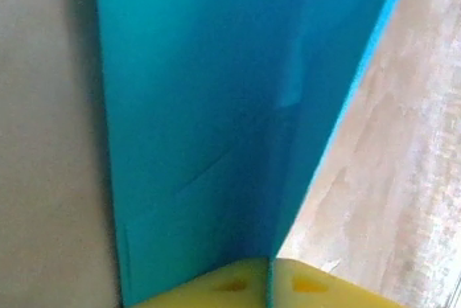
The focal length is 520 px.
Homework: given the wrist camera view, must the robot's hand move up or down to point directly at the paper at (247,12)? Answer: up
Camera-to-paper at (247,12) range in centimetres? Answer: 7
